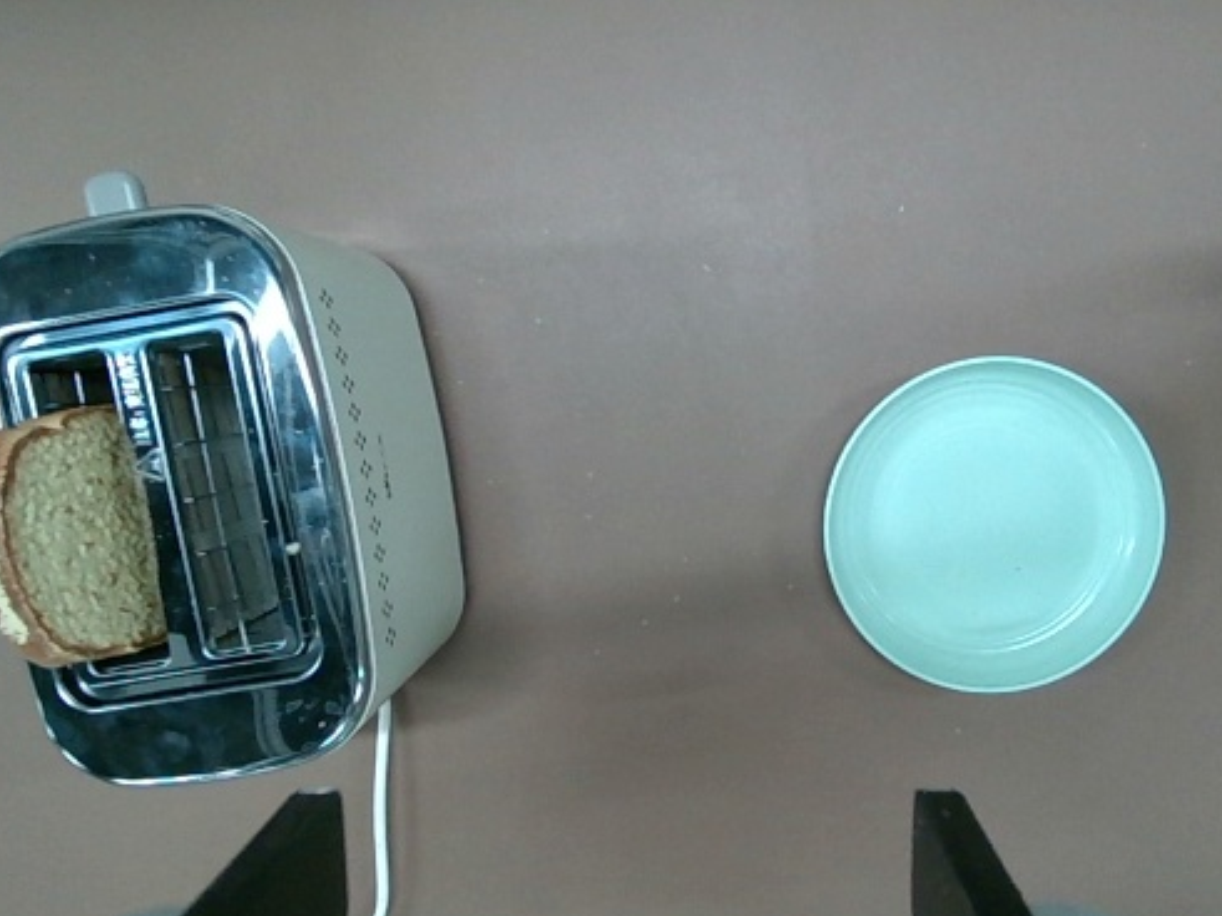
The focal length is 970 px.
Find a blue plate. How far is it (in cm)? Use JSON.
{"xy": [996, 499], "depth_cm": 57.7}
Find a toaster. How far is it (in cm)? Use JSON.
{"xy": [255, 354], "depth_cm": 40.6}
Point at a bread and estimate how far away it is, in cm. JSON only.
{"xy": [55, 521], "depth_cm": 38.8}
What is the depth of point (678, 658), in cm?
59.7
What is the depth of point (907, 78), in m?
0.564
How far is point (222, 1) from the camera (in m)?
0.570
